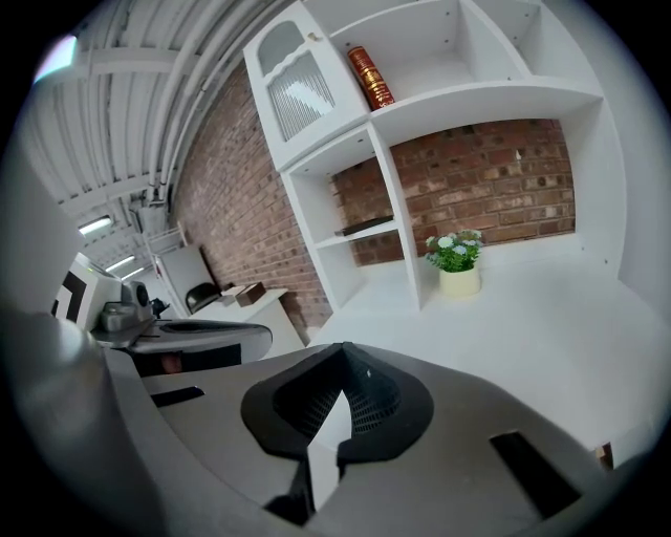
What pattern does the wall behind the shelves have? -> It has a pattern of reddish-brown bricks with lighter mortar lines.
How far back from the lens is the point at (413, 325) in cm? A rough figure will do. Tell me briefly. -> The point at (413, 325) sits about 37 cm away.
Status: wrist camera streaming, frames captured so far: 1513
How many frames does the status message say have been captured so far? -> The status message says 1513 frames have been captured so far.
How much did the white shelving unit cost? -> The photo can't tell us that.
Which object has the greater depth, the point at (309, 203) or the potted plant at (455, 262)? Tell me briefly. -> The point at (309, 203) is the farther one.
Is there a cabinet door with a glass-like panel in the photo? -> Yes, the white shelving unit has a door with a see-through panel.
